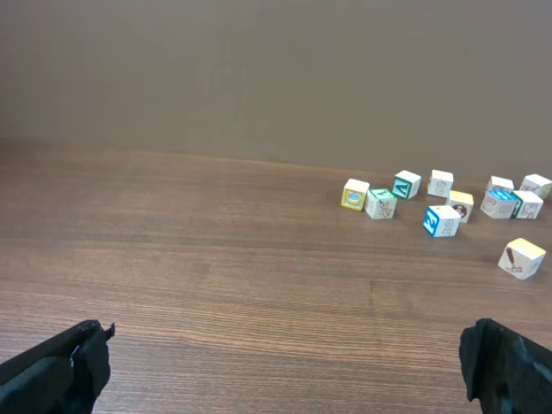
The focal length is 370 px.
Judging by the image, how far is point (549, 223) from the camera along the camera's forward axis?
1.683 ft

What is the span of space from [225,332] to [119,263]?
0.475 feet

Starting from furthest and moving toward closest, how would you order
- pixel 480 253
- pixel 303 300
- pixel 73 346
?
pixel 480 253, pixel 303 300, pixel 73 346

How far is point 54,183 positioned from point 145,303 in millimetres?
294

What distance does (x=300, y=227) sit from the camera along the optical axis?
1.534ft

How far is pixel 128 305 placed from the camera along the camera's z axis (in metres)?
0.336

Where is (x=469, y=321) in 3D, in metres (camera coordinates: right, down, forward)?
(0.182, 0.107, 0.341)

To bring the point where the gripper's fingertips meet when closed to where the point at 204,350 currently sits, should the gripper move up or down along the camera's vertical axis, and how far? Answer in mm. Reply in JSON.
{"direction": "down", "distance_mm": 80}

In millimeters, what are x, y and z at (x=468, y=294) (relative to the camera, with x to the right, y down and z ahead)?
(197, 90, 373)

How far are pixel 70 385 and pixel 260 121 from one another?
55.4 cm

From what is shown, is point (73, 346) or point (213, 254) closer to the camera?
point (73, 346)

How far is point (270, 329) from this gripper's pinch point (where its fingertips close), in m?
0.238

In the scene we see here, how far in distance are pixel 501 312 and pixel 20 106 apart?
75.2cm

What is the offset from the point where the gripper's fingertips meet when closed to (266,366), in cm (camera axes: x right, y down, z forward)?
(-1.0, 9.0, 19.4)

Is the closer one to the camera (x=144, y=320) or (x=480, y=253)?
(x=144, y=320)

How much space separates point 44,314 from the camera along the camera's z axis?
1.052 ft

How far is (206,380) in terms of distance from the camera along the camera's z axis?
0.276 m

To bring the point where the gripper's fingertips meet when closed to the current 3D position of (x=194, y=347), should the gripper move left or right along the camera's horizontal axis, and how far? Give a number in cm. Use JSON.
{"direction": "left", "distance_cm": 6.8}

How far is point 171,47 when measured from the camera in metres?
0.563

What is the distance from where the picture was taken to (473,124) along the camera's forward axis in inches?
22.87

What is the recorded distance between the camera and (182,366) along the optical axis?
11.24 inches

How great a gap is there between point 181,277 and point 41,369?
0.306 m

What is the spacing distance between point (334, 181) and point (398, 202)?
10.6 cm

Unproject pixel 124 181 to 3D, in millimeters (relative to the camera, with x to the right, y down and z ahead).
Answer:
(-217, -37, 545)

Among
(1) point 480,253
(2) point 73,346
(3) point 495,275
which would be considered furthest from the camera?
(1) point 480,253

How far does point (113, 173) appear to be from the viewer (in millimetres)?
565

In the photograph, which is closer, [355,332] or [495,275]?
[355,332]
